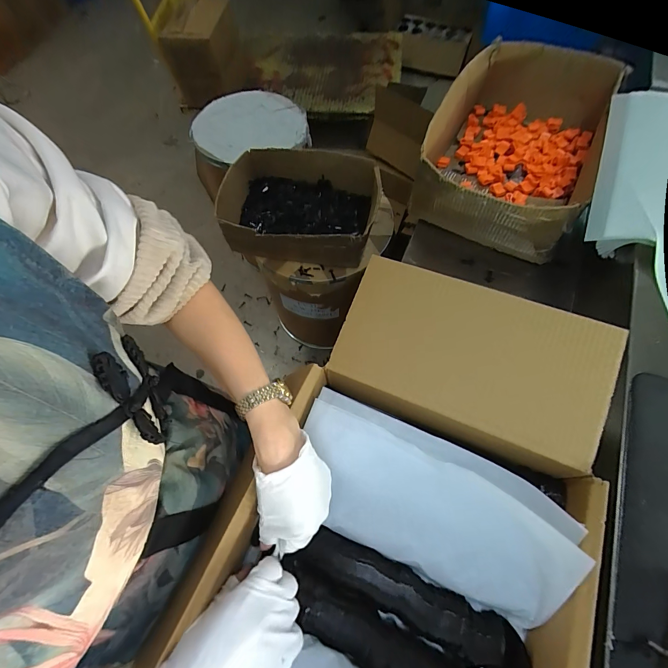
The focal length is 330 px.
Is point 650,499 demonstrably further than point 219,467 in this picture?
No

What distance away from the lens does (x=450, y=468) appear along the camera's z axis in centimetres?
35.5

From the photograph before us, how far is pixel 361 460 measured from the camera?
0.379 metres

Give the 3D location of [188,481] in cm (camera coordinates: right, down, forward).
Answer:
(-15.0, 15.2, 34.0)

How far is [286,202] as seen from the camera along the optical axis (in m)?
1.025

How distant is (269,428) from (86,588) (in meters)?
0.159

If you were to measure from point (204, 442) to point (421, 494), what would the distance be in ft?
0.815

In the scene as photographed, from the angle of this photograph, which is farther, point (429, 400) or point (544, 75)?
point (544, 75)

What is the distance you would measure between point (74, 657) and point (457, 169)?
874mm

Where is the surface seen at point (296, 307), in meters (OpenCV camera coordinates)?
(-0.129, -0.088, 1.121)

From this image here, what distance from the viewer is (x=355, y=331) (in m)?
0.405

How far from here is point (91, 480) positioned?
0.568 ft

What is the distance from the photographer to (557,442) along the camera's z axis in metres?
0.346

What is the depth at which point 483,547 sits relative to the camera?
33.6cm

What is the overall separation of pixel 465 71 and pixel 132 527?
934mm

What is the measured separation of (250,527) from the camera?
359mm

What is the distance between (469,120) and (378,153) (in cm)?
124.3

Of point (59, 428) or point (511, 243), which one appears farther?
point (511, 243)

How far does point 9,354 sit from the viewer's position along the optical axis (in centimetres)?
14.6

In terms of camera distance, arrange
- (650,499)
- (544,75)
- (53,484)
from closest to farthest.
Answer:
(53,484) → (650,499) → (544,75)

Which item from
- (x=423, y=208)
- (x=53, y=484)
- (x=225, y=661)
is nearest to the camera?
(x=53, y=484)

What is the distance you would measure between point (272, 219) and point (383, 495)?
86.7 centimetres

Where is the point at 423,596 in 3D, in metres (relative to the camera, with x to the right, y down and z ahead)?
(0.094, 0.277, 0.348)
